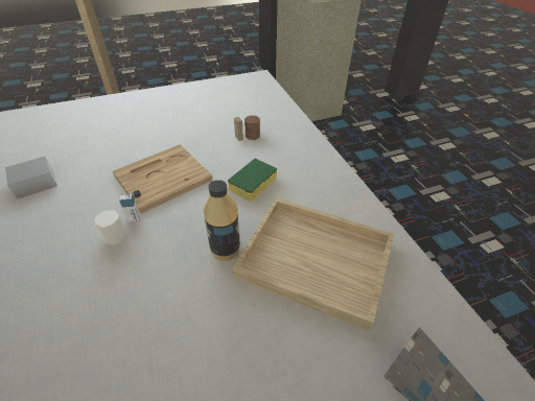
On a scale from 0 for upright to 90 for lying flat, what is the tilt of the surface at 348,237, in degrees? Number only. 89
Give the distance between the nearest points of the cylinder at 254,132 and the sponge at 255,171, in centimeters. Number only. 12
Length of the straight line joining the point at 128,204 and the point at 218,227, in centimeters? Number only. 22
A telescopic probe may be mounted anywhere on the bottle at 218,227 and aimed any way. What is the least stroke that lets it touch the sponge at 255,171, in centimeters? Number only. 11
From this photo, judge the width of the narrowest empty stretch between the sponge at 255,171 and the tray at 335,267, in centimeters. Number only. 5
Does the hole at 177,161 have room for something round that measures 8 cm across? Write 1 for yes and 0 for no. 0
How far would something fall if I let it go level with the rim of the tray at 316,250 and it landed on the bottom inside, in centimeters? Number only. 2
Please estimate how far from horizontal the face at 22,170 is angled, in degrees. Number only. 0
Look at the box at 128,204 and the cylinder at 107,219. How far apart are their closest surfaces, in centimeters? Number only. 2
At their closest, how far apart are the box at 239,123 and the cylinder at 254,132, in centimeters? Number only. 1
